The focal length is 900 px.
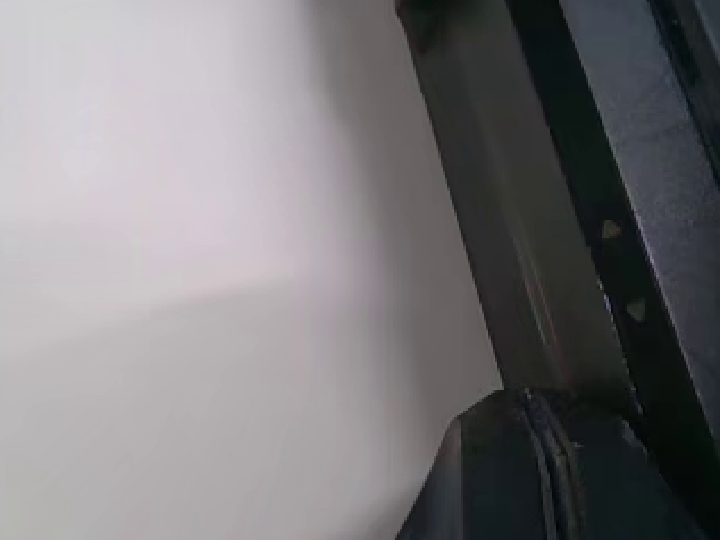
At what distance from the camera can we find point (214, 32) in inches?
5.11

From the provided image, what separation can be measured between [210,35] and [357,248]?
3.8 centimetres

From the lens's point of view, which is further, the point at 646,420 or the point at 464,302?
the point at 464,302

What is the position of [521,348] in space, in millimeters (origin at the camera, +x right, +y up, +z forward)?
(19, -9, 103)

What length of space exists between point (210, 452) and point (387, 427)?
0.021 metres

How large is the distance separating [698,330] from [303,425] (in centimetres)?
4.5

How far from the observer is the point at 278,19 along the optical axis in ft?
0.438

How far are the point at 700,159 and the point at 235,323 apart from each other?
2.19 inches

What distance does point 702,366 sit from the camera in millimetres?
82

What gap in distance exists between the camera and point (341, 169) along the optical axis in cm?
12.3

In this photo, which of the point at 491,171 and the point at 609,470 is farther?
the point at 491,171

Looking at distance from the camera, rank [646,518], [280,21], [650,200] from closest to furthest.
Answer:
[646,518]
[650,200]
[280,21]

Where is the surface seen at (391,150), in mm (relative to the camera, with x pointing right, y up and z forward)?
(5, 16, 127)

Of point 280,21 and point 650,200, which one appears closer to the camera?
point 650,200

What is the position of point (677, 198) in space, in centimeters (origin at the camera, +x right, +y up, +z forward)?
(3.3, 0.7, 9.1)

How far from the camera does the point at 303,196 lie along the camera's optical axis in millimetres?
119

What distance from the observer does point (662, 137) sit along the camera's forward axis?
0.094 m

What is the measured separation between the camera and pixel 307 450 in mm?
102

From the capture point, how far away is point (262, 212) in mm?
116

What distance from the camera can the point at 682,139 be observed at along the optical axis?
94 millimetres

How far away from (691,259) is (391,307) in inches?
1.57

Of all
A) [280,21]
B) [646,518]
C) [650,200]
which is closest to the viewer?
[646,518]
